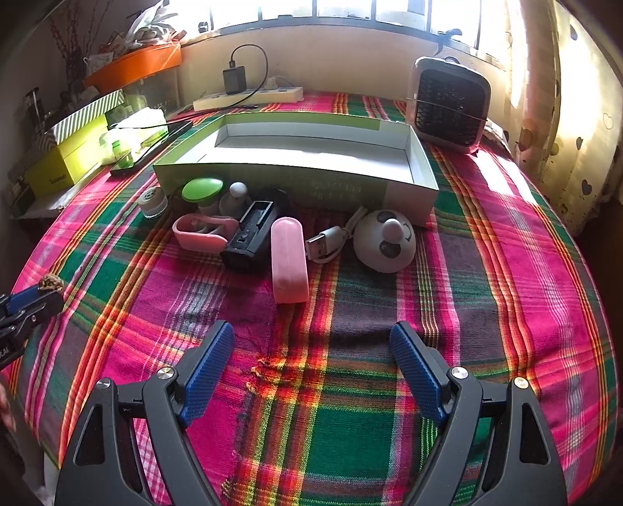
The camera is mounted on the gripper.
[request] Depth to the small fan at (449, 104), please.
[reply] From where the picture was taken, the small fan at (449, 104) is about 22.6 cm away.
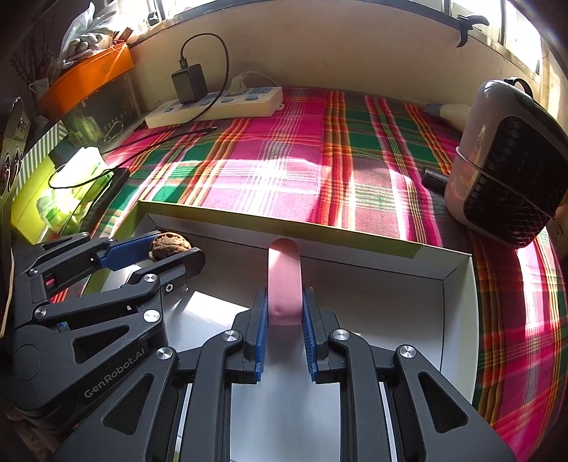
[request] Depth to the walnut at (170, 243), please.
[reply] From where the picture was taken, the walnut at (170, 243) is about 13.0 cm away.
